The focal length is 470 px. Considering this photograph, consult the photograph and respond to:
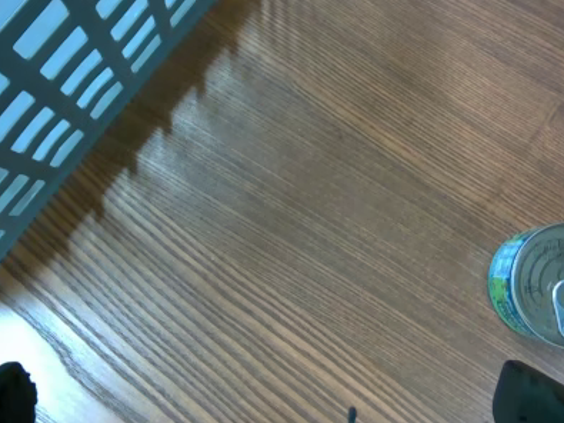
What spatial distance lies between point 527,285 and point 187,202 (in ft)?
0.72

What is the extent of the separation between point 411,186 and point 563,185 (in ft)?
0.34

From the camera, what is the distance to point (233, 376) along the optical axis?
0.30 meters

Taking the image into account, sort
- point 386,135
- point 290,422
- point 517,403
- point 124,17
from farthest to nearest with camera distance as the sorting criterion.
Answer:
point 386,135
point 290,422
point 124,17
point 517,403

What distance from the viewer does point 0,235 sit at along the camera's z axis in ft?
0.85

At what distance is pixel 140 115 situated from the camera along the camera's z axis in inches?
12.61

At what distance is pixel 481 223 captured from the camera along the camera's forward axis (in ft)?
1.03

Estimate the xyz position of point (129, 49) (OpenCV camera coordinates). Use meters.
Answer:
(-0.082, -0.087, 0.247)

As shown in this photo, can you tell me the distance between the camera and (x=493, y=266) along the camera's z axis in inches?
11.97

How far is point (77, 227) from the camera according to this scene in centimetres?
30.9

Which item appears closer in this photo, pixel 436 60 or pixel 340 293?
pixel 340 293

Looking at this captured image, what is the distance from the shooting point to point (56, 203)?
311mm

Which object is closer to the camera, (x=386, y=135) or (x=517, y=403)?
(x=517, y=403)

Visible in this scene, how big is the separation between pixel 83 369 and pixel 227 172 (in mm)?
162

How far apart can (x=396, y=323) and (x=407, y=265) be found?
0.04 metres

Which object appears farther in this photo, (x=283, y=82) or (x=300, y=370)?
(x=283, y=82)

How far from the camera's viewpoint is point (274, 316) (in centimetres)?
30.3

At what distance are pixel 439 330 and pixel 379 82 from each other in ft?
0.57

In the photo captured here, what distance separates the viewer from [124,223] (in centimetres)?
31.0

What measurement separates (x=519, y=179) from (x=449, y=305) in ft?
0.32

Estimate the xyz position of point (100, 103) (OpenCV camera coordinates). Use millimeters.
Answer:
(-104, -62, 262)

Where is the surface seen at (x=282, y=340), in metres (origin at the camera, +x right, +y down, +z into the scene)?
(0.000, 0.085, 0.301)

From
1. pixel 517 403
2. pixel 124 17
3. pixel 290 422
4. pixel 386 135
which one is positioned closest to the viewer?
pixel 517 403
